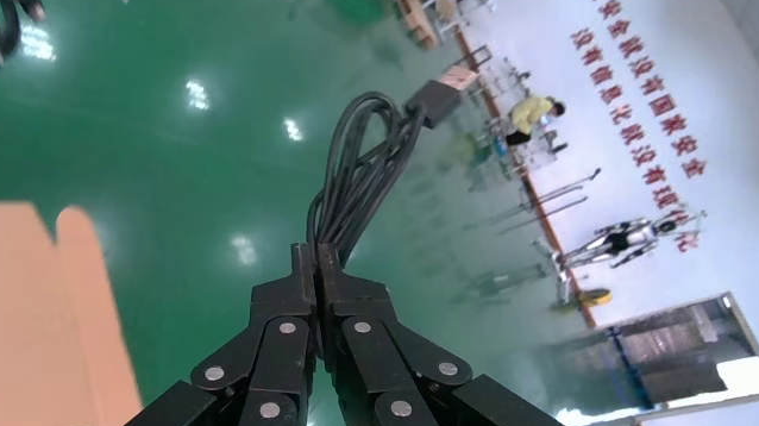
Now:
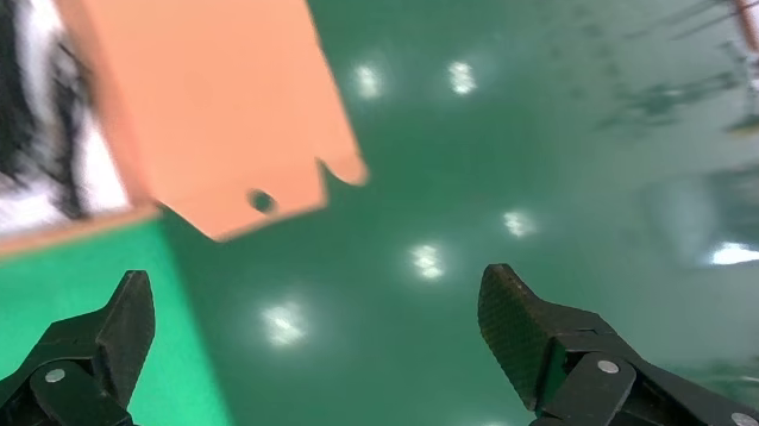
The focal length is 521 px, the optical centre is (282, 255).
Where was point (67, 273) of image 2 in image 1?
out of view
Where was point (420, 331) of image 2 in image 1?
out of view
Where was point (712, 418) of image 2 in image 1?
on the gripper
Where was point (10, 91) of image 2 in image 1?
out of view
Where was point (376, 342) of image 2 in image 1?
out of view
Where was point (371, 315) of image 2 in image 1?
out of view
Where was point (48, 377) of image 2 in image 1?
on the gripper
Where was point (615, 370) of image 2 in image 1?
on the gripper
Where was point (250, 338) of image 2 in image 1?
out of view
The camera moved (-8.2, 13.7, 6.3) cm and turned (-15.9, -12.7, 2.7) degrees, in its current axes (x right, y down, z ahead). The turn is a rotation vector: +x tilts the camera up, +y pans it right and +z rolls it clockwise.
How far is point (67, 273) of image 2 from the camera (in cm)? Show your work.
Same point in image 1: out of view, so can't triangulate
Depth ≈ 40.9 cm
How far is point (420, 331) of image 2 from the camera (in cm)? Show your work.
Same point in image 1: out of view, so can't triangulate
Depth ≈ 66.0 cm
